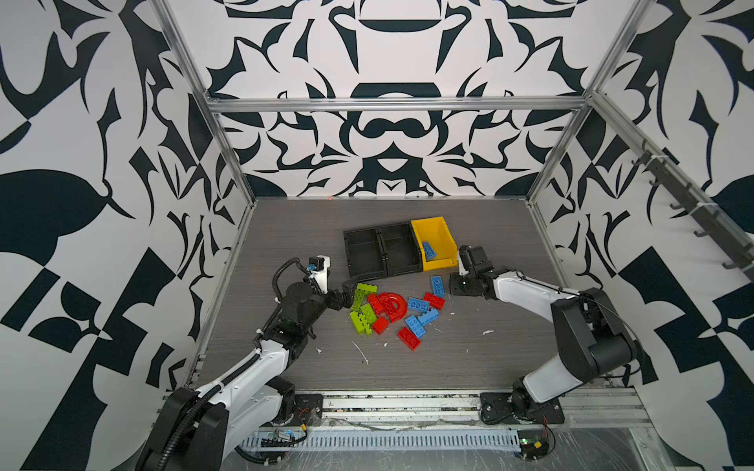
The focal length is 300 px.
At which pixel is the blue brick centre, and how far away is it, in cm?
(414, 304), 93.0 cm
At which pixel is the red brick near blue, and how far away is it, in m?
(434, 301), 0.936 m
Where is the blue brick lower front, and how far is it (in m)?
(413, 322), 0.892 m
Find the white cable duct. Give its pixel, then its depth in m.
(349, 439), 0.719 m
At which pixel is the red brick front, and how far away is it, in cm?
(405, 334), 87.0 cm
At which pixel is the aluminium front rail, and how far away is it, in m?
(583, 409), 0.772 m
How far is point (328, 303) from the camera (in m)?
0.747
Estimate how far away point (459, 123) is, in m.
1.035
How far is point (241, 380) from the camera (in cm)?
49.2
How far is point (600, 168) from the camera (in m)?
0.911
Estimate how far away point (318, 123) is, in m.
1.025
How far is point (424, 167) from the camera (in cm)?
118.2
